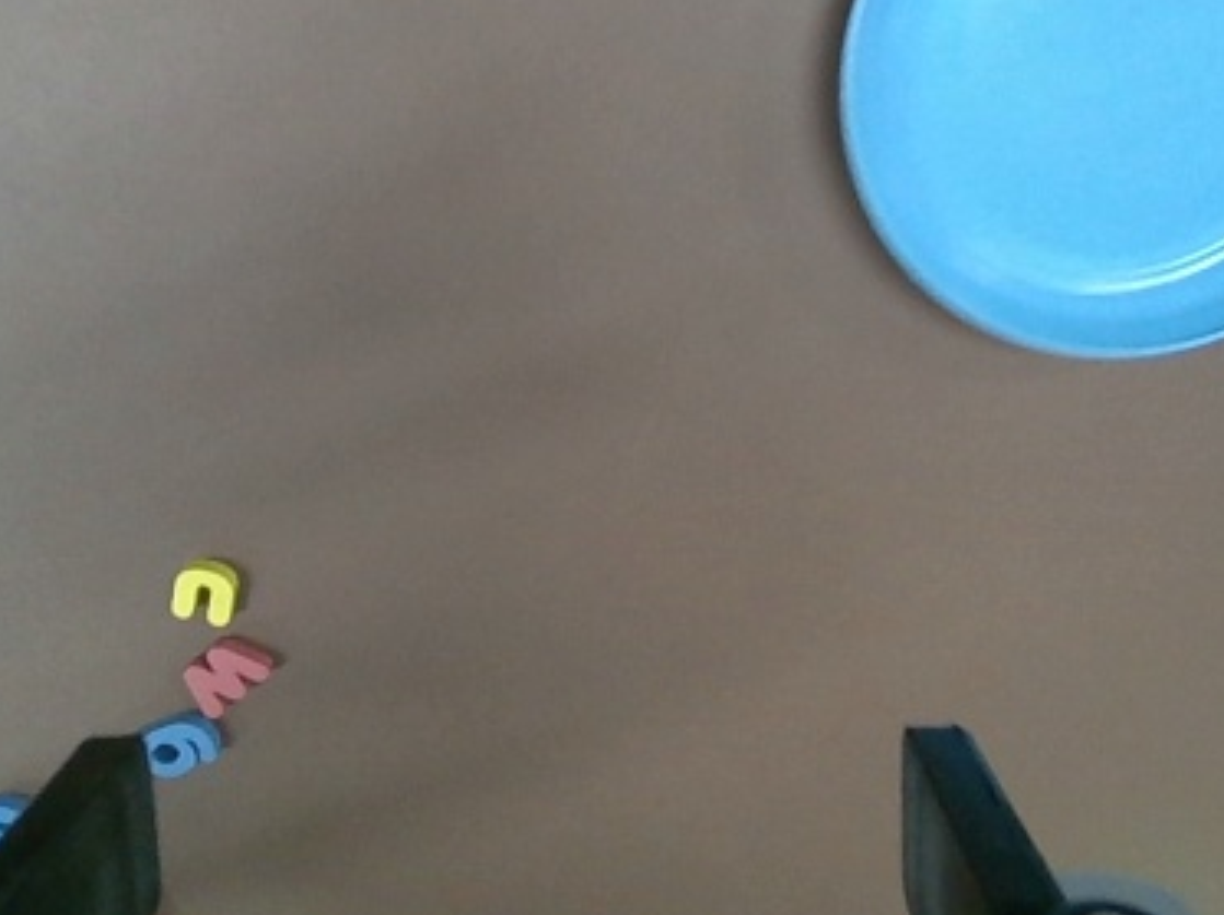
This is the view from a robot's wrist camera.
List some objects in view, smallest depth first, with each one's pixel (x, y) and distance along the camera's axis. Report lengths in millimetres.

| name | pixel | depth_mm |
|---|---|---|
| yellow letter | [214, 582] | 498 |
| red letter | [228, 670] | 511 |

